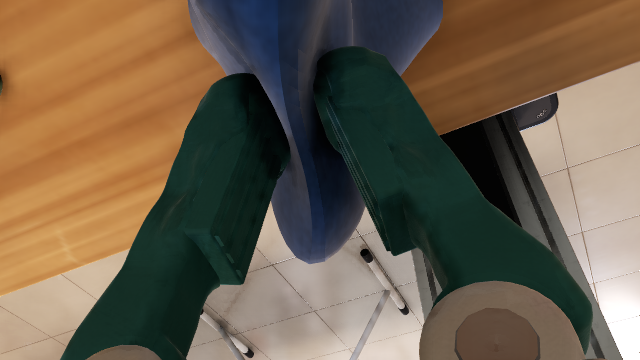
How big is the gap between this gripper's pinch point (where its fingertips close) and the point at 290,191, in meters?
0.021

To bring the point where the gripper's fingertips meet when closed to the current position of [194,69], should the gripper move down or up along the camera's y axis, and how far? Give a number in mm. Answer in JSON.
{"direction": "up", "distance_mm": 32}

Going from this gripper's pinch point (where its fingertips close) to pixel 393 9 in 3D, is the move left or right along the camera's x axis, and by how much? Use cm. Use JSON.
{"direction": "right", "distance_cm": 2.5}

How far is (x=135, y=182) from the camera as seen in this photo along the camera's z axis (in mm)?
296

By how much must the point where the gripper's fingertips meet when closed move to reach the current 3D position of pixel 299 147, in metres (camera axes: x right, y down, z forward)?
(0.000, 0.010, -0.013)

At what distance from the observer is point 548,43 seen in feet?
0.805

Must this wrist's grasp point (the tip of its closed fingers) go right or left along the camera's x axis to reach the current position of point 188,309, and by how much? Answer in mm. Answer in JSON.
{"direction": "left", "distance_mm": 18}

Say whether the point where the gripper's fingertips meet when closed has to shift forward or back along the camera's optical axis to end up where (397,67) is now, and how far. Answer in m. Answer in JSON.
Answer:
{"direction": "forward", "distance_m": 0.042}

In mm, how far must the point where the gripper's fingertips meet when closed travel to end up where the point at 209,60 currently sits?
136

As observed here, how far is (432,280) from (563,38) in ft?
2.021

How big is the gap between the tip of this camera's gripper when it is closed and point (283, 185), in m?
0.022

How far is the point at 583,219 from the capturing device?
166.1 cm

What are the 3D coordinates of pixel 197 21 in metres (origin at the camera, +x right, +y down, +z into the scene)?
(-0.041, -0.052, 0.185)

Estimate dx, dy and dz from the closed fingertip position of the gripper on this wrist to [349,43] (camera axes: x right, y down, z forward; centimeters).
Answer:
(1.1, -1.4, 0.4)

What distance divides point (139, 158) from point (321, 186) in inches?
7.49

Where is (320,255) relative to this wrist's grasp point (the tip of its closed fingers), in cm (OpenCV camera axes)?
(0.4, 3.5, 1.1)

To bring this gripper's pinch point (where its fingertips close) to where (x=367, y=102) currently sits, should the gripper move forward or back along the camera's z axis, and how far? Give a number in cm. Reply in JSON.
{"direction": "back", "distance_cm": 2.0}

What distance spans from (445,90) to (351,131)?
17.4 cm

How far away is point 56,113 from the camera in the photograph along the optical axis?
26.2 cm

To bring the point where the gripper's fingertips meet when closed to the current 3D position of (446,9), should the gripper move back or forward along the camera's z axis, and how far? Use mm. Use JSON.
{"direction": "forward", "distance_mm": 110}
